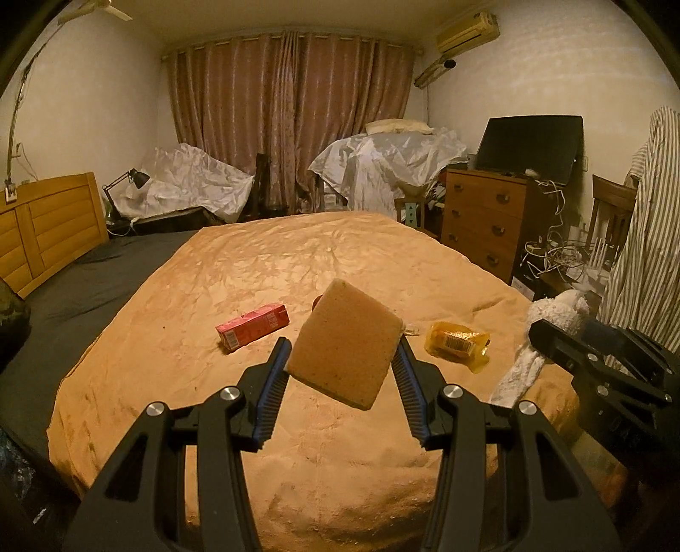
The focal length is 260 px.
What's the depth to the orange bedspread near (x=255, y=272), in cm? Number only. 74.2
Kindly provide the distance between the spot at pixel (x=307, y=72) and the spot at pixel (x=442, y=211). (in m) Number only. 1.962
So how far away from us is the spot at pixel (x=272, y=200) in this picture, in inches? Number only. 97.1
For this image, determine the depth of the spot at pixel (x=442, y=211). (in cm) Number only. 189.6
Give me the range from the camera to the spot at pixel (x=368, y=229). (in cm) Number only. 114.1
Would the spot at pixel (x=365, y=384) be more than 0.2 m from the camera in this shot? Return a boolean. False
